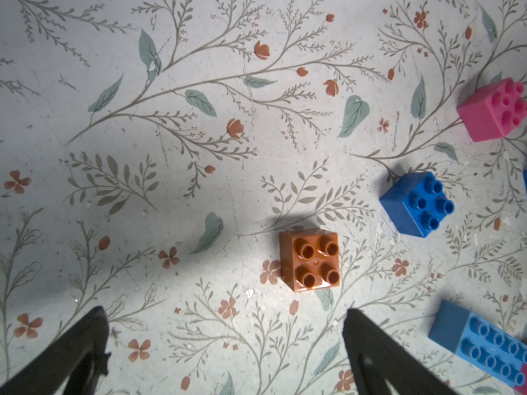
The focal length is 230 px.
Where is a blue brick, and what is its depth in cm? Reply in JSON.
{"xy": [462, 331], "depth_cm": 16.6}
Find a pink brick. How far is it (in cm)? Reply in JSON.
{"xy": [494, 110], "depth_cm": 16.9}
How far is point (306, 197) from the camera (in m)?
0.160
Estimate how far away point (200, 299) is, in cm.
14.6
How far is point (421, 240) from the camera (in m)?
0.181
